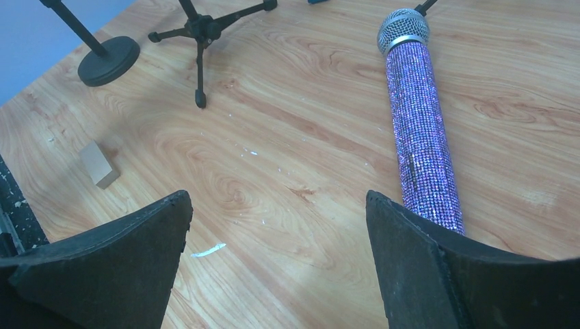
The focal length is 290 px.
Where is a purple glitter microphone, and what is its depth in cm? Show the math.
Position in the image: (425, 168)
Edge pixels: (394, 128), (441, 120)
Size in pixels = √((441 - 394)² + (128 - 120)²) = 48 px
Real size ≈ 3.6 cm
Distance from the camera = focal length × real size / size in pixels = 290 × 3.6 / 48 = 21.8 cm
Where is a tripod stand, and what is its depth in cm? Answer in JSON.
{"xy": [202, 29], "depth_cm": 39.1}
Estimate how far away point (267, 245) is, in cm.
25.2
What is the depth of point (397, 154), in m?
0.24
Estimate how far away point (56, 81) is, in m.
0.53
